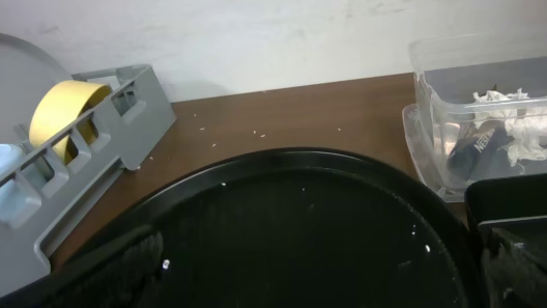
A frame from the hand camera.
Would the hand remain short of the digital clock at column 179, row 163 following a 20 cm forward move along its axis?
can't see any digital clock

